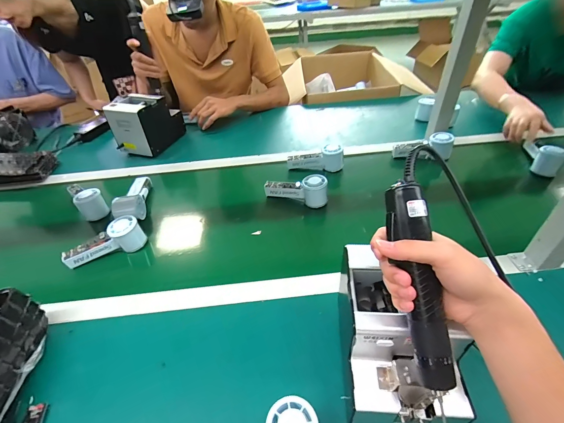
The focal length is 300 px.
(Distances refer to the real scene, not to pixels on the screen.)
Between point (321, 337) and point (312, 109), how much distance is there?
883 millimetres

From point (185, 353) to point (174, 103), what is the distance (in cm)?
102.5

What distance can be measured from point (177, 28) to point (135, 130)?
469mm

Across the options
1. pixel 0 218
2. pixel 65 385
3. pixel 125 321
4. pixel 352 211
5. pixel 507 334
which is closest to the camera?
pixel 507 334

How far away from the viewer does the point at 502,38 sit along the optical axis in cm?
110.8

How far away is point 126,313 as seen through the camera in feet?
1.676

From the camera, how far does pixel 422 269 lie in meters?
0.291

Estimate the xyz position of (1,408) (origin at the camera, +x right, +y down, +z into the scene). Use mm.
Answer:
(-365, 256, 386)

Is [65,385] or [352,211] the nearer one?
[65,385]

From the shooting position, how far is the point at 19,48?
1118 millimetres

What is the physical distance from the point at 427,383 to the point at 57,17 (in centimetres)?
139.8

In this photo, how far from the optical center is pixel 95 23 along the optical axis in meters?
1.035

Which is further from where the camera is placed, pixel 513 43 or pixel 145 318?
pixel 513 43

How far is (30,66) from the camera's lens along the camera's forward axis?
45.42 inches

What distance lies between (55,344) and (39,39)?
1136 mm

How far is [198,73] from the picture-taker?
1151 millimetres

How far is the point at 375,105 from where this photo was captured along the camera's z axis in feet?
3.756

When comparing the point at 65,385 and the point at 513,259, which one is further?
the point at 513,259

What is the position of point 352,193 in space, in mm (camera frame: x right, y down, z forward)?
(191, -48, 801)

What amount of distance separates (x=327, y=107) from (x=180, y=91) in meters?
0.585

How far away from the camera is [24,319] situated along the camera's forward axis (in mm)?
445

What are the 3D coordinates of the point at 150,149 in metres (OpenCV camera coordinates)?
(-0.388, -0.184, 0.878)

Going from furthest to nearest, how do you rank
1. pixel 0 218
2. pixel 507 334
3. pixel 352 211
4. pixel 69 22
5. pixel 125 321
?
pixel 0 218
pixel 69 22
pixel 352 211
pixel 125 321
pixel 507 334
